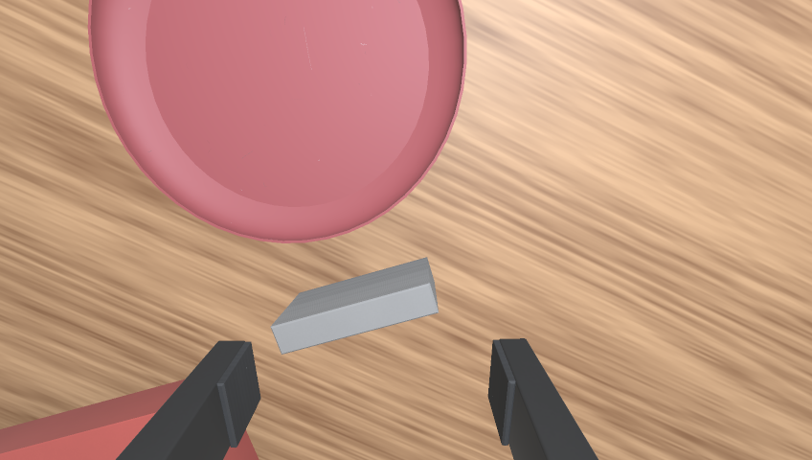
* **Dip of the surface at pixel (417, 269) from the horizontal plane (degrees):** 90
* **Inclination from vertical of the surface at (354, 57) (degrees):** 90
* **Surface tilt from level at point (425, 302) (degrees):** 0
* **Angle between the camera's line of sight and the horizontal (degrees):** 78
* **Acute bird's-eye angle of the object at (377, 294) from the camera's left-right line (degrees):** 17
